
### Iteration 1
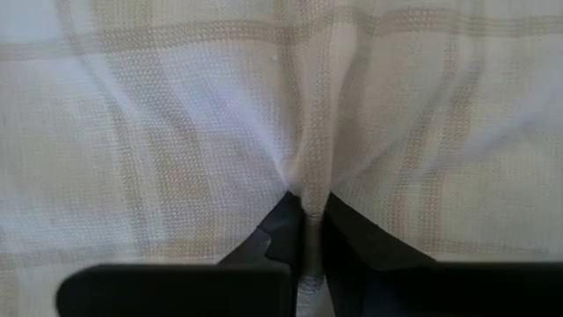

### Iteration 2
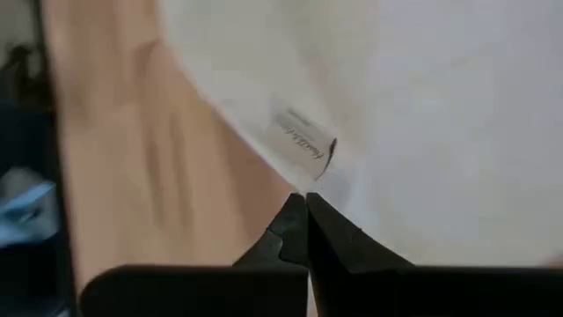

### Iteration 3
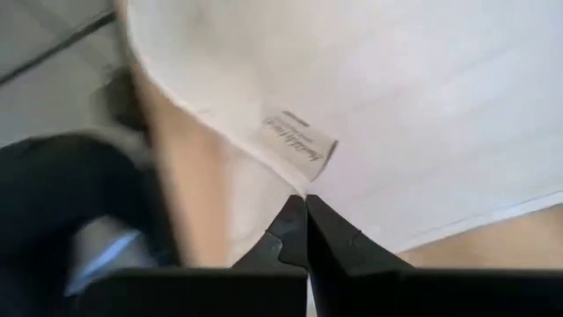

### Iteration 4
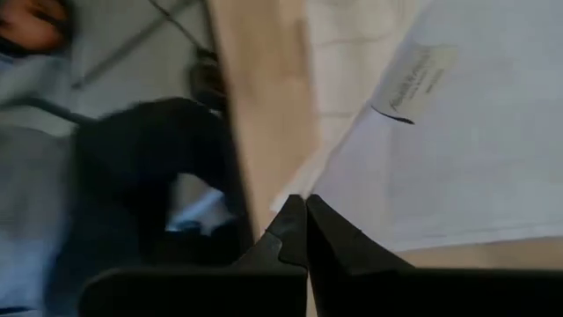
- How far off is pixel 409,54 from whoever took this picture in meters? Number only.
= 0.262
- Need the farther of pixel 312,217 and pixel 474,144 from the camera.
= pixel 474,144
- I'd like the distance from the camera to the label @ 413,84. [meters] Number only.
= 0.256
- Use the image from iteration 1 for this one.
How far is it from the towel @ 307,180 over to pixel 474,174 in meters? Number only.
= 0.065
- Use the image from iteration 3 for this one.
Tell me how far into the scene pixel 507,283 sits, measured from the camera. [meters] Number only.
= 0.036
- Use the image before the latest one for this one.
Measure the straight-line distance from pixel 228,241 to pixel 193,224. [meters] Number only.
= 0.044
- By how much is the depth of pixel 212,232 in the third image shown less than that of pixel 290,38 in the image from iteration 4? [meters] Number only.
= 0.052
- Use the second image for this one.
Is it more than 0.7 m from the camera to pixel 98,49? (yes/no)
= no
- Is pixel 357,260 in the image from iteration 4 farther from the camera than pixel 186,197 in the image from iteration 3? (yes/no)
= no
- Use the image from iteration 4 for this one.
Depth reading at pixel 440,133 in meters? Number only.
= 0.238
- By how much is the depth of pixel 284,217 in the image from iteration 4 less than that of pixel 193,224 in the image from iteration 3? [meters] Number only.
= 0.210
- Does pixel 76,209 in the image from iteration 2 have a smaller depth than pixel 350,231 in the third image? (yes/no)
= no
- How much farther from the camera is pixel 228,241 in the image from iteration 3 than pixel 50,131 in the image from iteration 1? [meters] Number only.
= 0.172
